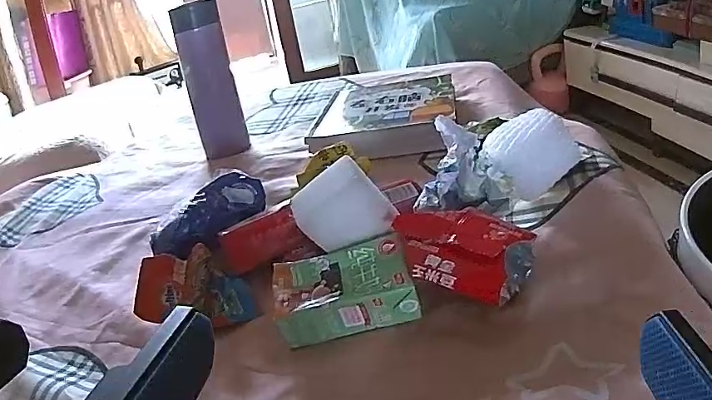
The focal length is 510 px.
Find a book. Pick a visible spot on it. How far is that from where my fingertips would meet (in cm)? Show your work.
Where the fingertips would meet: pixel (427, 304), depth ≈ 12.9 cm
Book: pixel (378, 120), depth ≈ 54.5 cm
Forward = object depth − fingertip depth = 54.5 − 12.9 = 41.6 cm
Right of the fingertips ≈ -5.0 cm
Down from the fingertips ≈ -8.3 cm
Straight-line distance = √(forward² + right² + down²) = √(41.6² + (-5.0)² + (-8.3)²) = 42.7 cm
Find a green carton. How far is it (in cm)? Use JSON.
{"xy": [359, 288], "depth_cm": 29.0}
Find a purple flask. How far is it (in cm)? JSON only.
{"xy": [202, 48], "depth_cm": 56.0}
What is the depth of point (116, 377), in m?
0.073
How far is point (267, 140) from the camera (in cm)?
62.9
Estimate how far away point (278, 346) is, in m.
0.292
